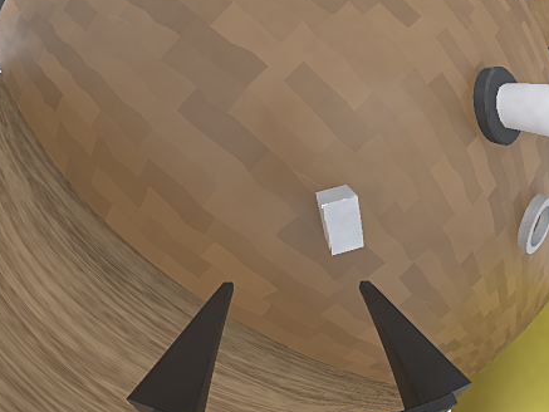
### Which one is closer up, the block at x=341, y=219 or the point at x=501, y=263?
the block at x=341, y=219

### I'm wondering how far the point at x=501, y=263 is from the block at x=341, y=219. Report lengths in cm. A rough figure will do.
34 cm

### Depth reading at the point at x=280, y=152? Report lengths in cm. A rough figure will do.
18 cm

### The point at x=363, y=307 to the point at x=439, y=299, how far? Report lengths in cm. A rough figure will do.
13 cm

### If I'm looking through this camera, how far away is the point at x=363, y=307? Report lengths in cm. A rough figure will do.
24 cm

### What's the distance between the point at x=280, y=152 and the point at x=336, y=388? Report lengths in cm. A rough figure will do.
50 cm

